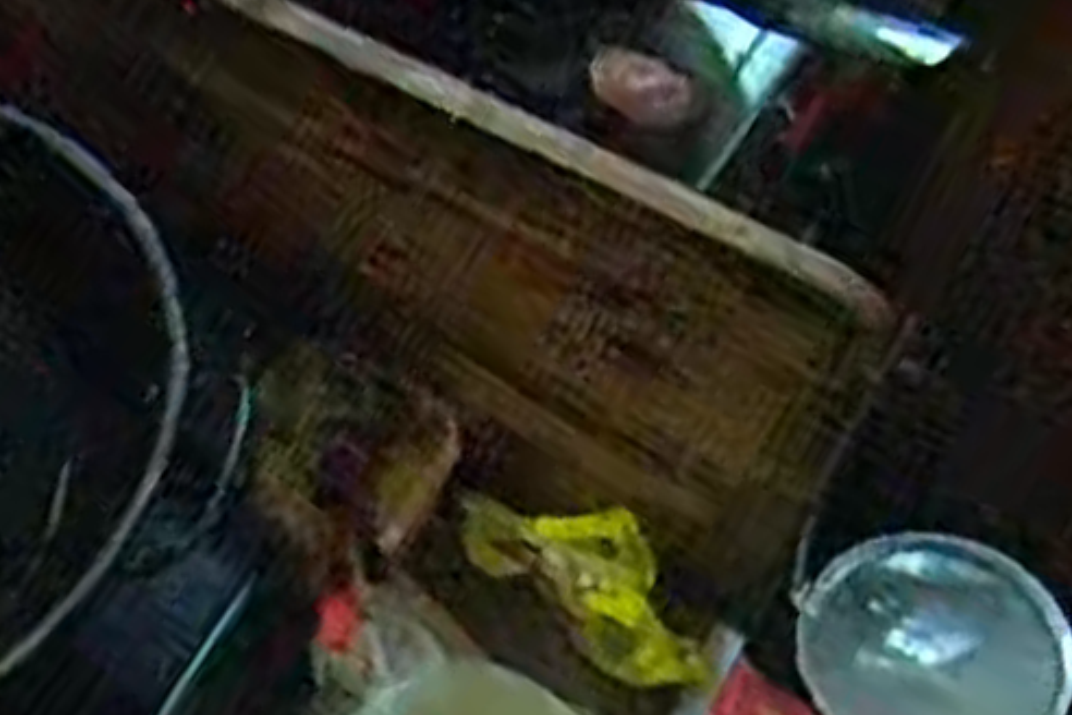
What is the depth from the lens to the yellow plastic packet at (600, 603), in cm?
77.3
